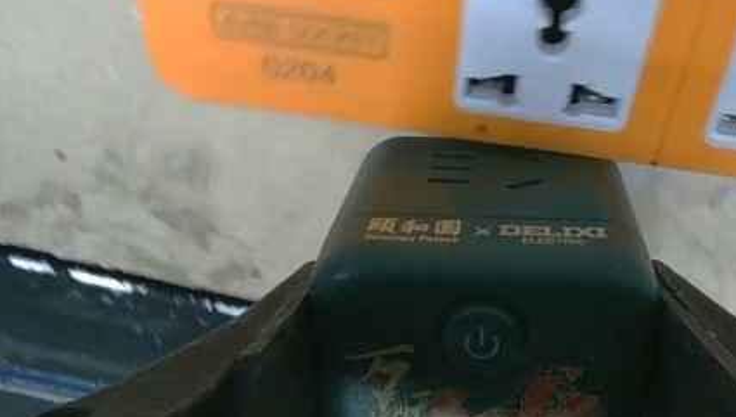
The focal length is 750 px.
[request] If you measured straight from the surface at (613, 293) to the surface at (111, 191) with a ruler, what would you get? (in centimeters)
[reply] 16.0 centimeters
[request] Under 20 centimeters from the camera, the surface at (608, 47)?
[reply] Yes
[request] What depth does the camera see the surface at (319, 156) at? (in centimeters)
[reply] 20.5 centimeters
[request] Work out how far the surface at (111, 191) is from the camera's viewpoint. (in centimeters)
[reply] 22.9 centimeters
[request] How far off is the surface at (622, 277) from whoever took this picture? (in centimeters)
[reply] 11.5 centimeters
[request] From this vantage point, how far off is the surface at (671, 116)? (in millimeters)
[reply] 138 millimeters
